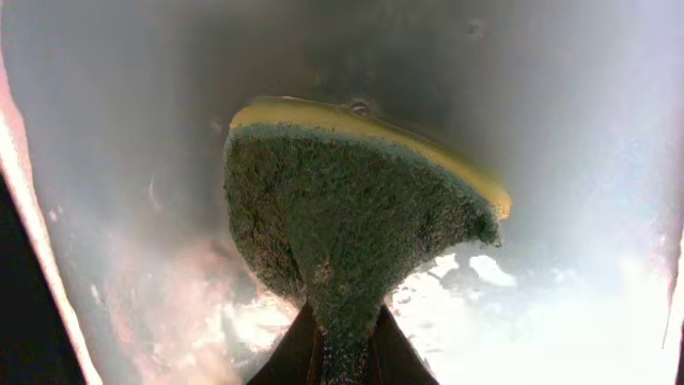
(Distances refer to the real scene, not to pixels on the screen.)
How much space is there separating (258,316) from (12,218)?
7.1cm

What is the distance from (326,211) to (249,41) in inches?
1.63

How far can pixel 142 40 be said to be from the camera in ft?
0.26

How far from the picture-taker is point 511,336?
0.10m

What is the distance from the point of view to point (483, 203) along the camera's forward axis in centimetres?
7.6

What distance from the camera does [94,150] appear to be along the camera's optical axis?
8.8 centimetres

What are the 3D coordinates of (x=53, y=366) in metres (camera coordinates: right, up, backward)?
(-0.087, -0.051, -0.102)

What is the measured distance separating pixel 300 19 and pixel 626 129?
0.261ft

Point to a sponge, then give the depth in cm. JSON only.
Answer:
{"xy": [342, 225], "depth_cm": 7.3}

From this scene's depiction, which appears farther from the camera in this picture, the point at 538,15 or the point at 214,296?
the point at 214,296

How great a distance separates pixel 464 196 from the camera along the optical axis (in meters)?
0.07

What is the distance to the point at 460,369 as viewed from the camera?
0.10m

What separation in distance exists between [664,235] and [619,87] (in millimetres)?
41

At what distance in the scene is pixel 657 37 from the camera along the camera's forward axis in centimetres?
7.4

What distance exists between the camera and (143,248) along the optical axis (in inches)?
3.75

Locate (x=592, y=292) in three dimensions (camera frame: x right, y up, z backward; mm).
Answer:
(67, -27, -94)
